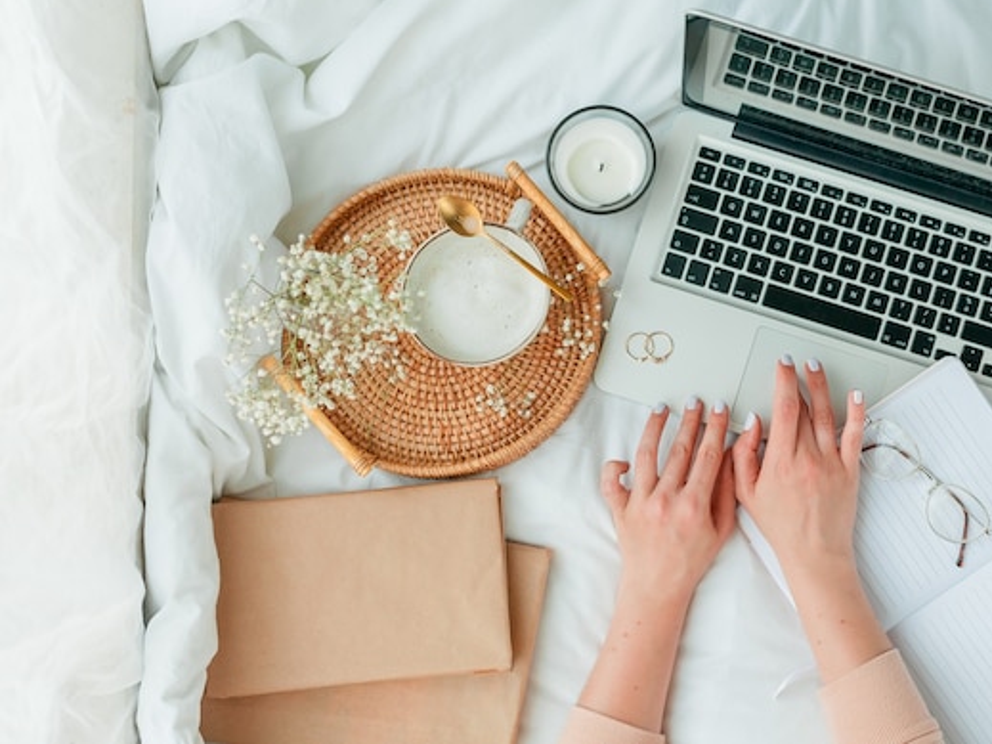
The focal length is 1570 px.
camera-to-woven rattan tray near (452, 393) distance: 118 cm
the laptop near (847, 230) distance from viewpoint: 119 cm
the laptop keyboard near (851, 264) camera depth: 118 cm
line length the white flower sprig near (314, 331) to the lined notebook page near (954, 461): 48 cm
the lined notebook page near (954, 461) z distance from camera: 116 cm
